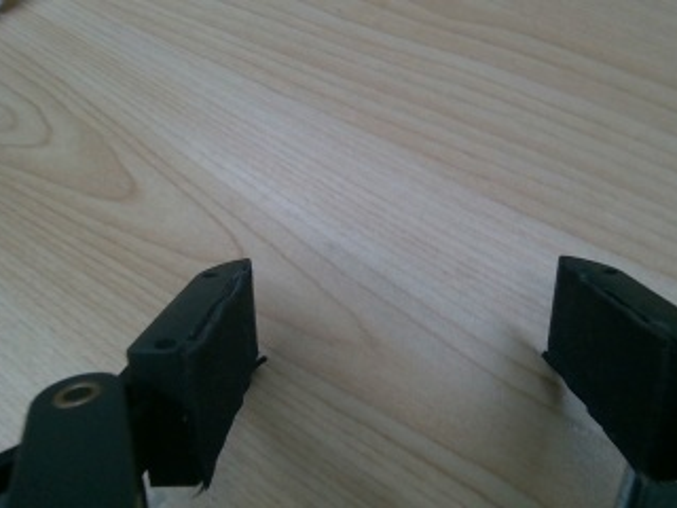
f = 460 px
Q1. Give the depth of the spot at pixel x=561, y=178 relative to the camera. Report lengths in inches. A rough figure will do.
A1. approx. 5 in

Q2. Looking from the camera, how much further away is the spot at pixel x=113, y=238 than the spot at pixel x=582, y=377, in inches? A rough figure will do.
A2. approx. 2 in

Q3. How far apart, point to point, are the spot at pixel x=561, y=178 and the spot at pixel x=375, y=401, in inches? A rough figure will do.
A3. approx. 3 in

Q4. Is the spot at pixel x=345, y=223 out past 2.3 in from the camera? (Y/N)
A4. Y

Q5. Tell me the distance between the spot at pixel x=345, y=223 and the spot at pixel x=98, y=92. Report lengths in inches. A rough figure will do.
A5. approx. 4 in

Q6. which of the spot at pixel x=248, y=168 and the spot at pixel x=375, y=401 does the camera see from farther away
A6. the spot at pixel x=248, y=168

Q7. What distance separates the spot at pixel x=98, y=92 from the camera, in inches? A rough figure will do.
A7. approx. 6 in

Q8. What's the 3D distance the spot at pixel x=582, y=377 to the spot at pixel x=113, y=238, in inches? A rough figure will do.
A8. approx. 5 in

